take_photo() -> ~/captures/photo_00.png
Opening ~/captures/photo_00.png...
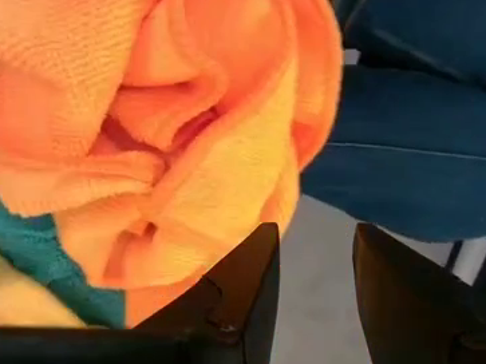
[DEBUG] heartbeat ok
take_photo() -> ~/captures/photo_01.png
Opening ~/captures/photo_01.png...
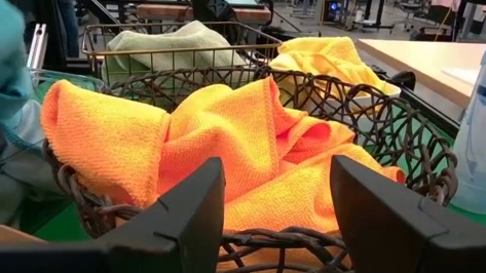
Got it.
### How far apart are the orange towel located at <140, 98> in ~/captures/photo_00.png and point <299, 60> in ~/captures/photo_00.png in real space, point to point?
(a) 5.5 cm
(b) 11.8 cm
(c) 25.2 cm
(a)

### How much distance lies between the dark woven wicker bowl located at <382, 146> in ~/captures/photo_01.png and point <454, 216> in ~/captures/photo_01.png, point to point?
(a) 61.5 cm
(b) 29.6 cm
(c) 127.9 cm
(b)

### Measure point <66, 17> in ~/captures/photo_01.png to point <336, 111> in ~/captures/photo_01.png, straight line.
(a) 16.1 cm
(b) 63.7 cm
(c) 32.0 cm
(b)

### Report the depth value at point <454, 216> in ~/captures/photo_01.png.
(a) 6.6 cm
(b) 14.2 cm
(a)

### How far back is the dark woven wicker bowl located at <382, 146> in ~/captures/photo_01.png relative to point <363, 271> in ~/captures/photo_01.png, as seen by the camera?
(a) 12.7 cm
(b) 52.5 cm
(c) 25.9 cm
(c)

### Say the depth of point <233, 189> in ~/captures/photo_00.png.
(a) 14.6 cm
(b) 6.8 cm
(a)

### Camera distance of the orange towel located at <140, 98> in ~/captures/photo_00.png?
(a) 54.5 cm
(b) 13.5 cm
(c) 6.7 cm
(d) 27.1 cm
(b)

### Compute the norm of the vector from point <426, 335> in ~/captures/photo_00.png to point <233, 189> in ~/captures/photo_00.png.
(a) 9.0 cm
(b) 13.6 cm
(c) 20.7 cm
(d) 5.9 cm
(a)

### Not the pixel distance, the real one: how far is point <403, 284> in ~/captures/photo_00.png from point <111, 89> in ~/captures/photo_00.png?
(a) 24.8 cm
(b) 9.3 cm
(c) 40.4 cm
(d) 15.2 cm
(b)

